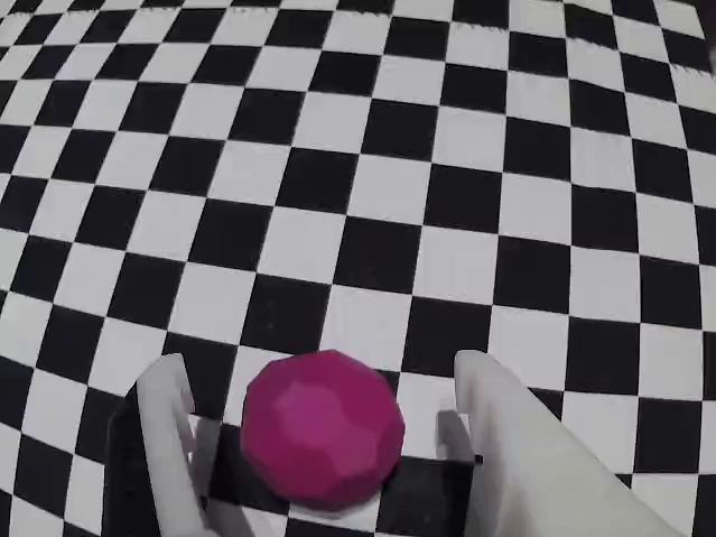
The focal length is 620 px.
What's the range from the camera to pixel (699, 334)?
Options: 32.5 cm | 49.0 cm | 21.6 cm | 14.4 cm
14.4 cm
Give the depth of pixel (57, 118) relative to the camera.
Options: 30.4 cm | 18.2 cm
18.2 cm
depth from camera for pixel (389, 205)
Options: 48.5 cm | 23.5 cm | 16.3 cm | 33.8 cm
16.3 cm
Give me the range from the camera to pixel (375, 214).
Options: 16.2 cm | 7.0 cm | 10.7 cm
16.2 cm
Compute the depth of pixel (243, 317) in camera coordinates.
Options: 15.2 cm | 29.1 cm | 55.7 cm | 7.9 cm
15.2 cm
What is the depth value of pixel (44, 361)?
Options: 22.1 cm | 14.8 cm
14.8 cm
